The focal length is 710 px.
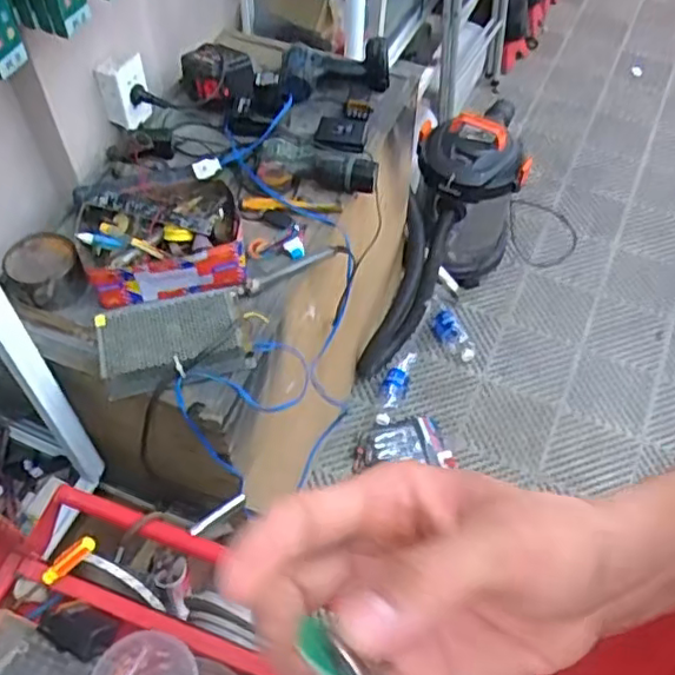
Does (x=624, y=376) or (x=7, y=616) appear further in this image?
(x=624, y=376)

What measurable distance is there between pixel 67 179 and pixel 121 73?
196 mm

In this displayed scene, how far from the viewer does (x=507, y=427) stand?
1724mm

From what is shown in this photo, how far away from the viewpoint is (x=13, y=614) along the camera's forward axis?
733 mm

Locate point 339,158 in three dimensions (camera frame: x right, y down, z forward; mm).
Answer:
(4, -290, 1146)

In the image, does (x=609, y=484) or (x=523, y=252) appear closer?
(x=609, y=484)

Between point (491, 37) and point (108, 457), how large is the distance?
73.17 inches

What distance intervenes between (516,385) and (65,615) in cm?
132.5

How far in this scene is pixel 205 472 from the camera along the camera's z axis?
3.621 feet

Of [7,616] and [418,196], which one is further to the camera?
[418,196]

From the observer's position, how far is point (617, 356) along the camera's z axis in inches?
74.50

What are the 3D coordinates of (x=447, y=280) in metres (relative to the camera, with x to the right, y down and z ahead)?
(0.290, -0.150, 1.876)

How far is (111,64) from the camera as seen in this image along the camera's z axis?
1111 millimetres

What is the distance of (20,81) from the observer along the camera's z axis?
105.1 cm

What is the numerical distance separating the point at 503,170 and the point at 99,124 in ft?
3.17

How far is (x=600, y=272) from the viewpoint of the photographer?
206.1 centimetres

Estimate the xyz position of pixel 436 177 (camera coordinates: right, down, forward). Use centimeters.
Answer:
(23.2, -37.6, 166.4)

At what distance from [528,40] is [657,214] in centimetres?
86.1

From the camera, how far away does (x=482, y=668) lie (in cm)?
27.0

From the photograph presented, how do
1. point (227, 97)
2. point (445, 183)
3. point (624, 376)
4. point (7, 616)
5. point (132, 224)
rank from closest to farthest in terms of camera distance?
point (7, 616), point (132, 224), point (227, 97), point (445, 183), point (624, 376)

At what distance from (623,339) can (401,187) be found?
86.7 cm

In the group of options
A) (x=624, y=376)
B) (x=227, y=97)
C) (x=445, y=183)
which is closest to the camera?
(x=227, y=97)

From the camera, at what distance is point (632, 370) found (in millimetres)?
1869
